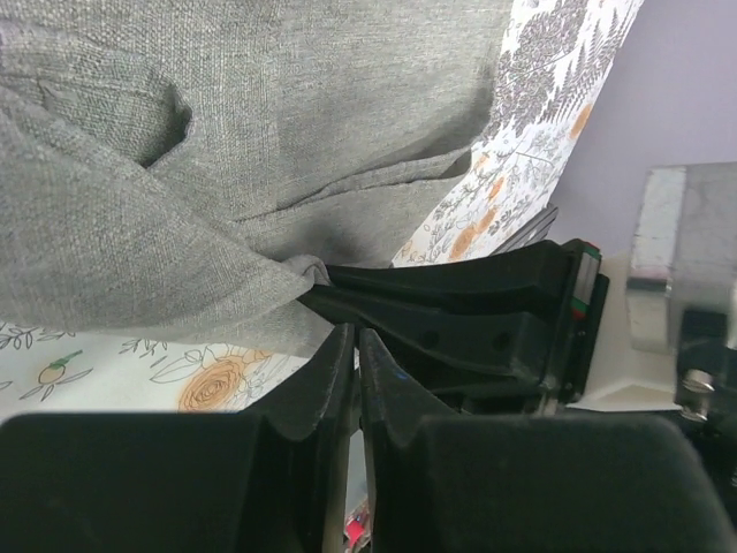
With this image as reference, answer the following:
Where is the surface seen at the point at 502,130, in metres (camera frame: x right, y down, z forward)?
(0.107, -0.112, 0.336)

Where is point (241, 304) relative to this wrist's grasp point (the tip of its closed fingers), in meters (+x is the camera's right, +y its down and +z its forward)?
(-0.040, -0.010, 0.009)

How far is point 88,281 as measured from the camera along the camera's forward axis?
113 mm

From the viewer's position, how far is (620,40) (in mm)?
434

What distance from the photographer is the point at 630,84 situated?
0.489m

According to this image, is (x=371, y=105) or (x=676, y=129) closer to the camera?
(x=371, y=105)

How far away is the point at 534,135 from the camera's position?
39.8 centimetres

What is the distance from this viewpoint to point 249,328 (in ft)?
0.651

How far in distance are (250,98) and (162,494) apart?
14.6cm

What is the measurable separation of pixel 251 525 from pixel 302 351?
0.219 m

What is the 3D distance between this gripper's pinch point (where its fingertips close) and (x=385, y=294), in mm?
56

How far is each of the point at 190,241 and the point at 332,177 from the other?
3.73 inches

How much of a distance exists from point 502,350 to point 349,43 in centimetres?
12.7

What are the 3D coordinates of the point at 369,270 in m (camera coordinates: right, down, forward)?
(0.004, -0.005, 0.210)

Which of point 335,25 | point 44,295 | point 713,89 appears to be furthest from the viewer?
point 713,89

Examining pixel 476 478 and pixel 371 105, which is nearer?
pixel 476 478

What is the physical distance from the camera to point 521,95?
1.067ft

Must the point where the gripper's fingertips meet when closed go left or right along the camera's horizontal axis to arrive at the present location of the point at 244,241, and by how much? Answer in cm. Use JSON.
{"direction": "left", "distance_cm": 4.6}

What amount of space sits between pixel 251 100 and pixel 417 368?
0.122m

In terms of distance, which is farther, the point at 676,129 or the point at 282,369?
the point at 676,129

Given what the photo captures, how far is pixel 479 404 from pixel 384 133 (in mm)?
134

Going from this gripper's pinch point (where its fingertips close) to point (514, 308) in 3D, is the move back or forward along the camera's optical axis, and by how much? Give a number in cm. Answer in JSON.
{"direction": "forward", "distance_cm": 1.9}

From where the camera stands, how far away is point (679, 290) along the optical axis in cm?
10.1

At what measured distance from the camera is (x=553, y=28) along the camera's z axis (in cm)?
30.3

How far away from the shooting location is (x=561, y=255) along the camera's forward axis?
0.532 ft

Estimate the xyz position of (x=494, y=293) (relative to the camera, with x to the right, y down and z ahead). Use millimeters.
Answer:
(50, 5, 168)

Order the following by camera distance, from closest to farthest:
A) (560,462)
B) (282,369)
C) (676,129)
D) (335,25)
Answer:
(560,462)
(335,25)
(282,369)
(676,129)
